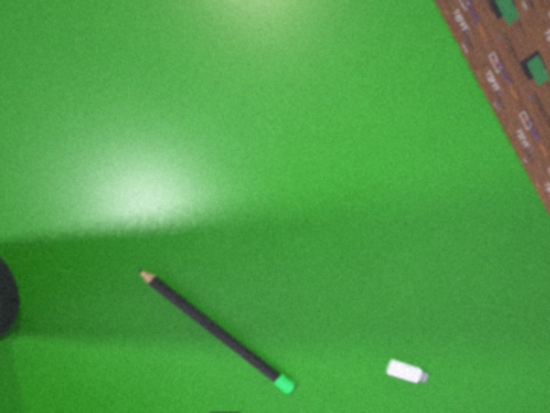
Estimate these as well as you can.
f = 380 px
Q: More than 0.13 meters between the camera and point [134, 75]?
A: yes
Q: depth from camera for point [241, 46]
Report lengths in m.
A: 0.274 meters
Q: Let me check the distance from the pencil at [218, 331] to the plug at [406, 371]. Report lengths in m.
A: 0.150 meters
